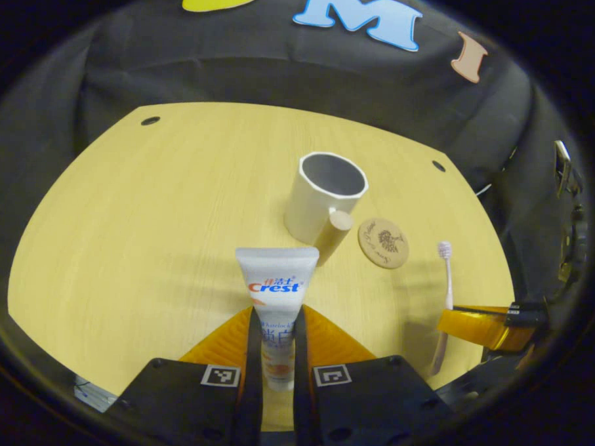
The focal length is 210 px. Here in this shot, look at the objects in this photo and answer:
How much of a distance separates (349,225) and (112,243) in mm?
315

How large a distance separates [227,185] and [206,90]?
0.471 m

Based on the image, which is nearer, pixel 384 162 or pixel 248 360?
pixel 248 360

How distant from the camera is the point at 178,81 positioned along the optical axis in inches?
17.15

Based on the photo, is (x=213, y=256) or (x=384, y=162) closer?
(x=213, y=256)

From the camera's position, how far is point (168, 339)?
0.550 feet

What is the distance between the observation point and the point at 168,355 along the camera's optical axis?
155 millimetres

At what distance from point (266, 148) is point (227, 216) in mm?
204

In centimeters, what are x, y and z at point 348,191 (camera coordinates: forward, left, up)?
(26.6, -6.7, 4.6)

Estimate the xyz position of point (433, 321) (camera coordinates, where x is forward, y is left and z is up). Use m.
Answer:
(0.249, -0.224, -0.175)

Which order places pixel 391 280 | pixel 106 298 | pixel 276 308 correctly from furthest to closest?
pixel 391 280 > pixel 106 298 > pixel 276 308

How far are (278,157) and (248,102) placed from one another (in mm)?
346

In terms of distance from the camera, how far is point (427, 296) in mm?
276

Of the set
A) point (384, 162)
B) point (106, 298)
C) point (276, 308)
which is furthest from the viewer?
point (384, 162)

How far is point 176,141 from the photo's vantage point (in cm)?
37.2

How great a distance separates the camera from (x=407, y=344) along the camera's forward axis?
0.724 feet

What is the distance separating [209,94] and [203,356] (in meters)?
0.727

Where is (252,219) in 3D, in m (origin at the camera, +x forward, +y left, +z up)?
(0.294, 0.064, 0.006)

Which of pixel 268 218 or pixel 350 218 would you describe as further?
pixel 268 218

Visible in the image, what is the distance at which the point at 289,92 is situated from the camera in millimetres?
521

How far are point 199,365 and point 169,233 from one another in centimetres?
23.7

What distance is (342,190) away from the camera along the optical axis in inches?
10.89

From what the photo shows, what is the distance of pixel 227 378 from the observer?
57mm
